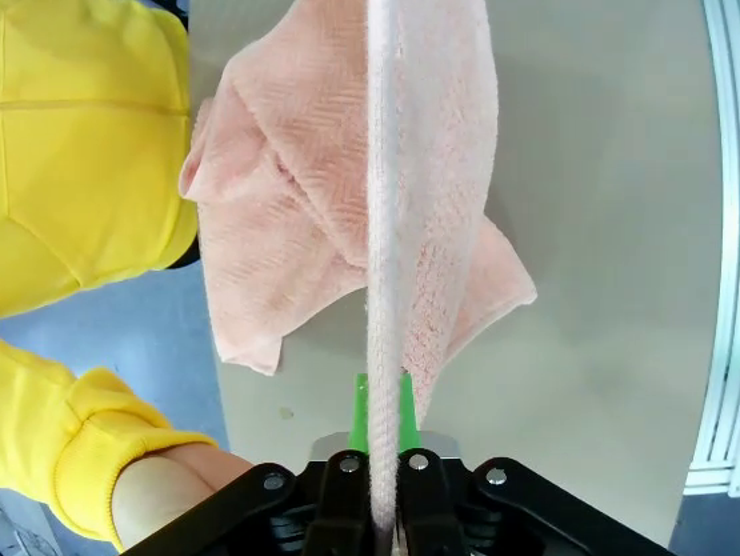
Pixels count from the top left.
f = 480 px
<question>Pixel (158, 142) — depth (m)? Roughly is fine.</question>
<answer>0.51 metres</answer>
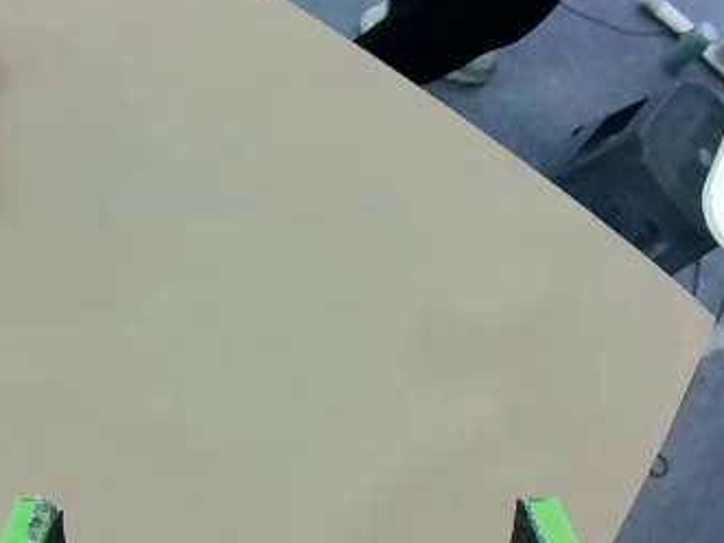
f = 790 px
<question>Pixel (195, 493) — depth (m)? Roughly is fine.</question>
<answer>0.61 metres</answer>
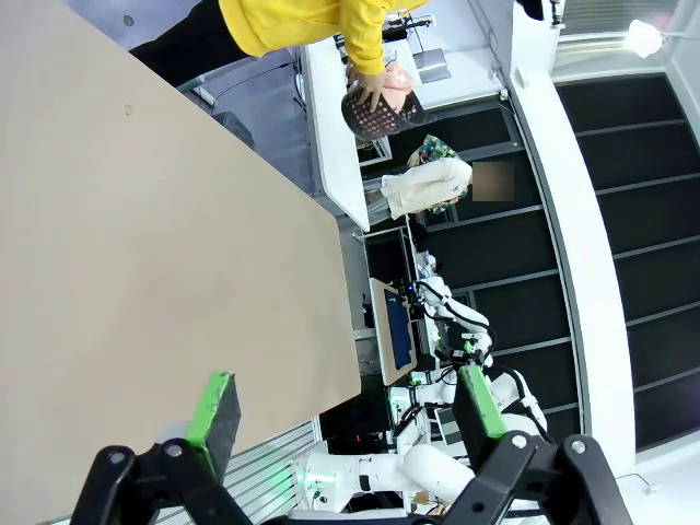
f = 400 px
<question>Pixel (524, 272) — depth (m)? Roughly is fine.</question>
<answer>3.80 metres</answer>
